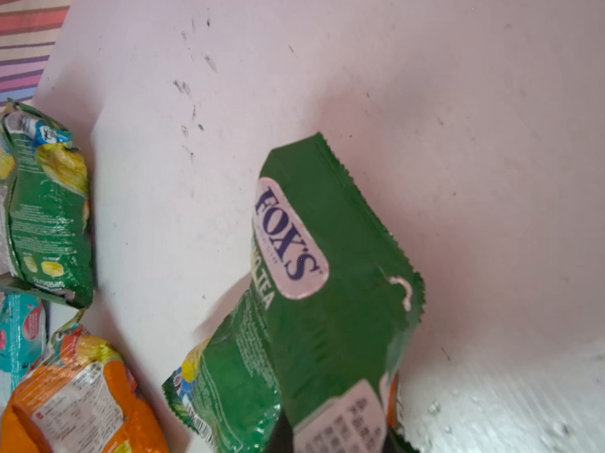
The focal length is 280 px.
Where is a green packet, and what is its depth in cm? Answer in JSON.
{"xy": [40, 199], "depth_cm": 20.9}
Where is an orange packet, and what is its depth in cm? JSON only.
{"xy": [76, 433], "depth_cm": 19.1}
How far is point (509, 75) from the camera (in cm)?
10.0
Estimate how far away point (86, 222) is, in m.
0.229
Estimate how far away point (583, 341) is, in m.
0.093
